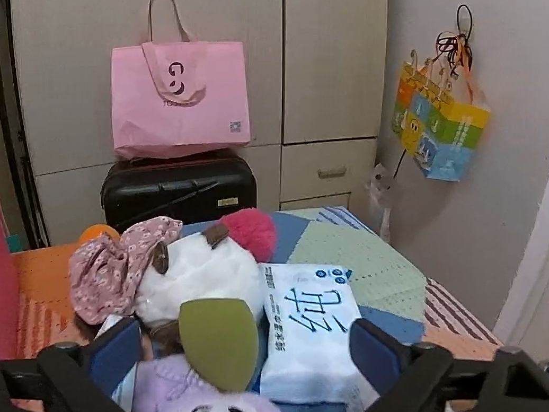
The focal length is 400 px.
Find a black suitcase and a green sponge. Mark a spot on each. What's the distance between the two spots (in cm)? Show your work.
Black suitcase: pixel (178, 193), depth: about 83.5 cm
Green sponge: pixel (218, 344), depth: about 19.0 cm
Offset in the image plane: about 18.3 cm
Depth offset = 83.5 - 19.0 = 64.5 cm
Total distance = sqrt(offset in the image plane^2 + depth offset^2) = sqrt(18.3^2 + 64.5^2) = 67.0 cm
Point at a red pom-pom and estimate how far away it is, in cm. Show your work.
Location: (250, 233)
Opposite edges: (234, 212), (275, 248)
Span in the image = sqrt((275 - 234)^2 + (248 - 212)^2) = 55 px
Actual span: about 4.6 cm
Depth = focal length * actual span / span in the image = 400 * 4.6 / 55 = 33.5 cm
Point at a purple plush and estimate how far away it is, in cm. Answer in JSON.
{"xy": [205, 403], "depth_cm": 17.2}
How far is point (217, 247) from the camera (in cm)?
23.4
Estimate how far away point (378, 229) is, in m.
1.16
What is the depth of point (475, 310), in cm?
84.1
